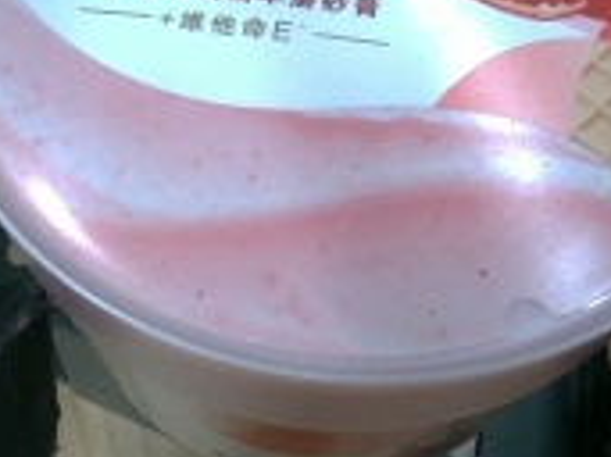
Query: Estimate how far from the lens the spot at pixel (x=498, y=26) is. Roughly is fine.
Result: Roughly 7 centimetres.
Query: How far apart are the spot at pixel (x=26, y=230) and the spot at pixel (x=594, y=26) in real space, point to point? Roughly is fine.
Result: They're about 5 centimetres apart.
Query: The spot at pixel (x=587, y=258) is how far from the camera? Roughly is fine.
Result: That's 7 centimetres.
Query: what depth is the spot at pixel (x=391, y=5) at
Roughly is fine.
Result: About 8 centimetres.
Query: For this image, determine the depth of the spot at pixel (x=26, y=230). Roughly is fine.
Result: 7 centimetres or so.
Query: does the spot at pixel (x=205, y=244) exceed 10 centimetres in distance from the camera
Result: no
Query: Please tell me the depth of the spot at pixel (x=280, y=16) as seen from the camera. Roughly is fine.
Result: Its depth is about 7 centimetres.
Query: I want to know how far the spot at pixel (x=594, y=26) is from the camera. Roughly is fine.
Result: Approximately 7 centimetres.
